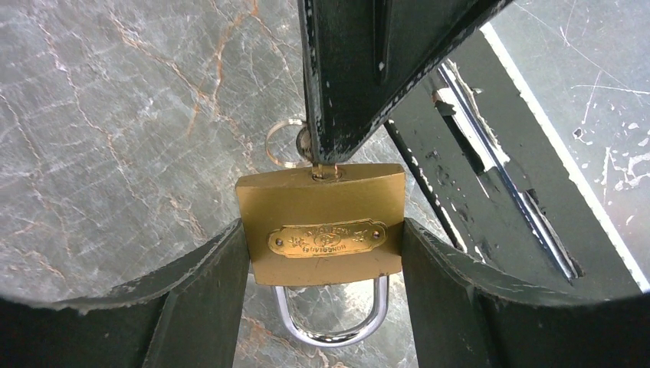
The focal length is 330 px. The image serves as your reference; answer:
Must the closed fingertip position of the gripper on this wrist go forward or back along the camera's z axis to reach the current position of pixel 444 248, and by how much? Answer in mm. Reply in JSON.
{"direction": "back", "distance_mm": 43}

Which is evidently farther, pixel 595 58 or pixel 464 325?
pixel 595 58

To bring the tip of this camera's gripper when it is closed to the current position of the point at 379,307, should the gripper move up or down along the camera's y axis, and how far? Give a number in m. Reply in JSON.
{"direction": "down", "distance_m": 0.041}

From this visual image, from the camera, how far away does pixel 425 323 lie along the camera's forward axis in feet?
0.35

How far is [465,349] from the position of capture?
0.08 metres

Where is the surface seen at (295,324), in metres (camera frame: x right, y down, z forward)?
(-0.018, 0.071, 0.167)

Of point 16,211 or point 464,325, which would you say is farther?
point 16,211

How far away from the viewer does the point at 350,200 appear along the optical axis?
13.0cm

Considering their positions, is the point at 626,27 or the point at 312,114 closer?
the point at 312,114

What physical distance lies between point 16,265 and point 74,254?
2.5 centimetres

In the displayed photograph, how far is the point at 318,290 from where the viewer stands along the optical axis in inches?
7.76

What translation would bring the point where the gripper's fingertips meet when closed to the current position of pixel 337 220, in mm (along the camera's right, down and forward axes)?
(5, -4, -17)

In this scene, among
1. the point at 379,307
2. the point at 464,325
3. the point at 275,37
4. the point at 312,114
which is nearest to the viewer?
the point at 464,325

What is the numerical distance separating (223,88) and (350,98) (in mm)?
128

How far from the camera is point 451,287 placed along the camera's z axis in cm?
8.5

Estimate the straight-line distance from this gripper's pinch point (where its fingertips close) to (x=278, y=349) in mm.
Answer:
86

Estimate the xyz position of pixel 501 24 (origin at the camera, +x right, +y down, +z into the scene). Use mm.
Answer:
(143, -134, 274)

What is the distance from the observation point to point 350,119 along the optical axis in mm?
113

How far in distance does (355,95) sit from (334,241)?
0.197 ft

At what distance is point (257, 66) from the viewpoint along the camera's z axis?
21.6cm

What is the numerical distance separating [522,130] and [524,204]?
58mm

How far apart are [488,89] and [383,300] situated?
0.615 ft

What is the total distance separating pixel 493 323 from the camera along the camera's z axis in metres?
0.06

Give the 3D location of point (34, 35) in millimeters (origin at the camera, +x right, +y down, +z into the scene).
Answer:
(-168, -85, 187)

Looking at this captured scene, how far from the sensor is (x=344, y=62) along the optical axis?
0.10 meters

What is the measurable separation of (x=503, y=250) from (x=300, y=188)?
17.6 cm

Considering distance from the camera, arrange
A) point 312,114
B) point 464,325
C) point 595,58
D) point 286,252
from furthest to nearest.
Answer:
point 595,58 → point 286,252 → point 312,114 → point 464,325
